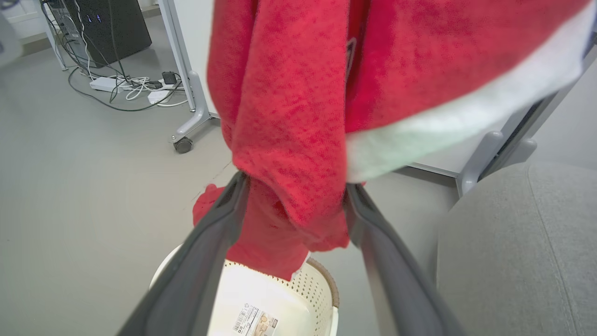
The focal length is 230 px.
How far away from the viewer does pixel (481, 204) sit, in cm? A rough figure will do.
37 centimetres

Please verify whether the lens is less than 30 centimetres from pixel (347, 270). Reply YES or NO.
NO

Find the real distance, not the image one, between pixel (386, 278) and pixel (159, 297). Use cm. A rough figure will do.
6 centimetres

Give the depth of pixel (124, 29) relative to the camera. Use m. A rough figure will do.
1.56 metres

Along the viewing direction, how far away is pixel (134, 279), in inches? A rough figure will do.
21 inches

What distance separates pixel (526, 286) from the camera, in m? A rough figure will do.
0.23 metres

